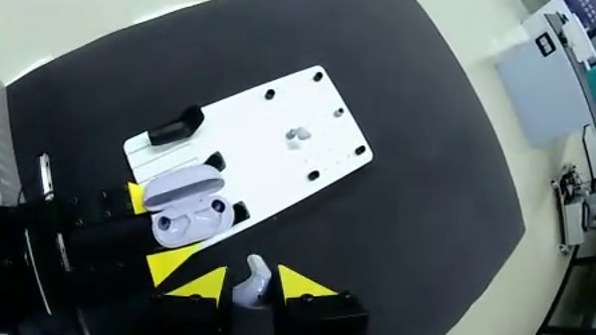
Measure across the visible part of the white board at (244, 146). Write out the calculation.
Physical span ≈ 15.9 cm
Opposite edges: (223, 100), (276, 214)
Span in the image = √((276 − 223)² + (214 − 100)²) = 126 px
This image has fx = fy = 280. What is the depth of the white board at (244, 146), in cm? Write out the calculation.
Distance = focal length × physical span / span in the image = 280 × 15.9 / 126 = 35.3 cm
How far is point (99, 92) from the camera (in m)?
0.33
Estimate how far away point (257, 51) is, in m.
0.39
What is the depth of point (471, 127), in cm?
44.4
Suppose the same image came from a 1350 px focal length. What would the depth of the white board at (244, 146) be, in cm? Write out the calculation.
Distance = focal length × physical span / span in the image = 1350 × 15.9 / 126 = 170.4 cm
